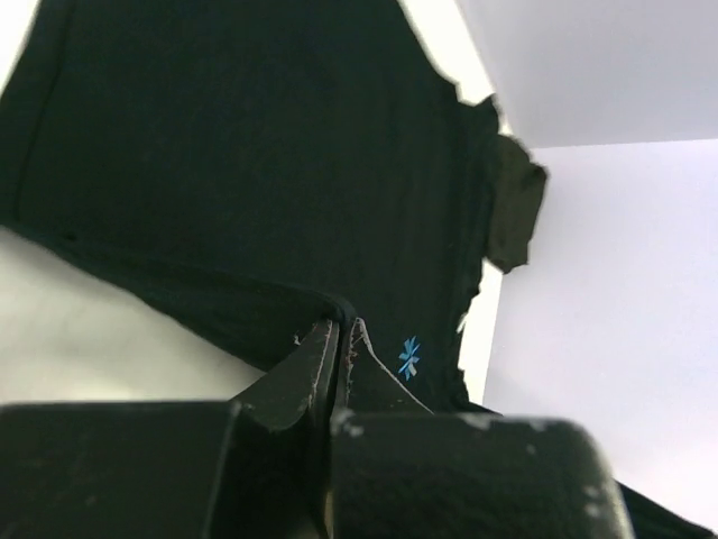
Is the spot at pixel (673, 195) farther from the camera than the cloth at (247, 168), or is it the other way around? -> spot at pixel (673, 195)
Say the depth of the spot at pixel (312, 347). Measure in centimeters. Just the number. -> 10.9
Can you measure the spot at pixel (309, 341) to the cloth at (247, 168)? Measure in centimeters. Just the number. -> 22.1
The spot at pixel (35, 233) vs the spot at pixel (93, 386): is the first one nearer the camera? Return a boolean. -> True
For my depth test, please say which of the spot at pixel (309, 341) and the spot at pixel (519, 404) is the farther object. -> spot at pixel (519, 404)
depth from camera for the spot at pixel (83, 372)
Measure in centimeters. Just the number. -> 22.6
